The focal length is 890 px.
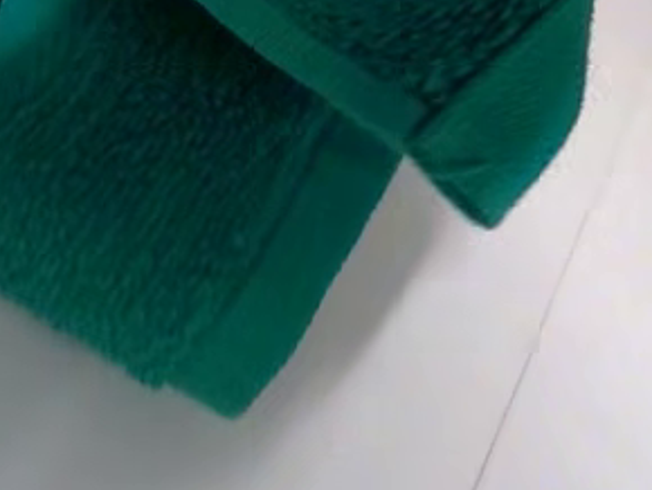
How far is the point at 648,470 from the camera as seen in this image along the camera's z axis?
0.277 meters

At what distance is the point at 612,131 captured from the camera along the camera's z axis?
1.212ft

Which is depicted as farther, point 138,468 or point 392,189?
point 392,189

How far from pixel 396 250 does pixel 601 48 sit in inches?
8.11

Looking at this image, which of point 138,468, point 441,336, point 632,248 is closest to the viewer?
point 138,468

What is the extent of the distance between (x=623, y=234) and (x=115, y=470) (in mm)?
223

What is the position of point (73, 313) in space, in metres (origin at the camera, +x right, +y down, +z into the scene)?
(-0.051, 0.014, 0.185)

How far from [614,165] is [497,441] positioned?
0.159 meters

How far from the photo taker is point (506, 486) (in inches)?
9.39

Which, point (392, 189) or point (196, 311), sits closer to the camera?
point (196, 311)

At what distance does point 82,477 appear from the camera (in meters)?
0.176

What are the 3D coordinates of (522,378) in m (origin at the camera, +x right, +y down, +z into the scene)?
(0.058, 0.039, 0.262)

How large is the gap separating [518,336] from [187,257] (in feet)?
0.401

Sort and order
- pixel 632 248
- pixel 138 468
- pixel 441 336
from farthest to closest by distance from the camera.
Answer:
pixel 632 248 > pixel 441 336 > pixel 138 468

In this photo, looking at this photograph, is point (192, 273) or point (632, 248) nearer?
point (192, 273)

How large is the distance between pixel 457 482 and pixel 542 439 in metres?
0.039

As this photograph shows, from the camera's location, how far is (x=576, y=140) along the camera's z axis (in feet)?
1.134

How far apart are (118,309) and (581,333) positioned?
6.41 inches

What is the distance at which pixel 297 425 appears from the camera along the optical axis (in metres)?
0.209

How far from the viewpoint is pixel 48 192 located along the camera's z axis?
0.183 meters

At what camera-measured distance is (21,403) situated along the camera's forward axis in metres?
0.176

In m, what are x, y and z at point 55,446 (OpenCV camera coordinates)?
(-0.051, 0.038, 0.176)

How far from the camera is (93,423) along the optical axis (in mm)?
182
